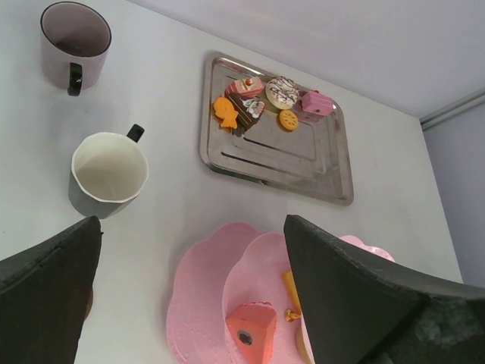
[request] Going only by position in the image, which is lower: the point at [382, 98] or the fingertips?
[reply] The fingertips are lower in the image.
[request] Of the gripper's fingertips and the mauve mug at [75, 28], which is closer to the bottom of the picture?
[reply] The gripper's fingertips are nearer the bottom of the picture than the mauve mug at [75, 28].
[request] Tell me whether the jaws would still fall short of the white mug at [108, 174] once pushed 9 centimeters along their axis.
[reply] yes
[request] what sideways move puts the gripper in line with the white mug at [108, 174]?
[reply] 11.5 centimeters left, more or less.
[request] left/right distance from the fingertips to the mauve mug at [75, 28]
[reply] Approximately 17.2 centimeters left.
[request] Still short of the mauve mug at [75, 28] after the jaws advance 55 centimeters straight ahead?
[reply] no
